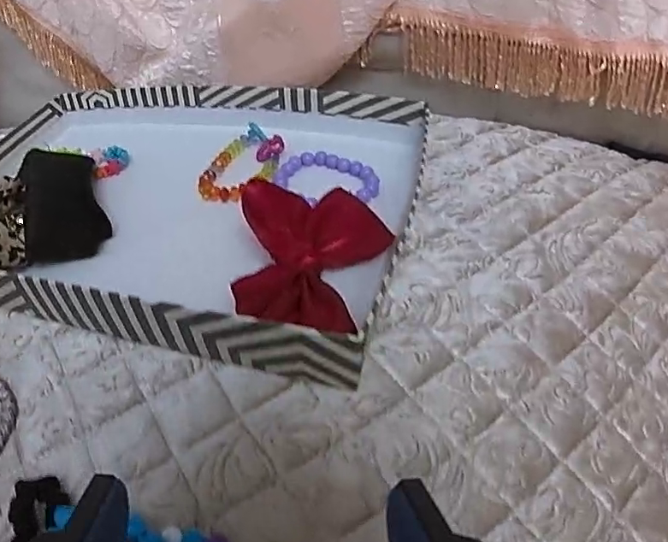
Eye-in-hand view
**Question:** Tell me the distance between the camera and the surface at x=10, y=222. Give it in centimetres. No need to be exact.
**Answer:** 30

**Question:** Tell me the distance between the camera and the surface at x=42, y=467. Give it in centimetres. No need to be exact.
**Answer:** 19

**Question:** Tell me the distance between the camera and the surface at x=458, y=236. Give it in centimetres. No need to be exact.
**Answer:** 30

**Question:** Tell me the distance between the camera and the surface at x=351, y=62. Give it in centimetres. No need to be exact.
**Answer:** 41

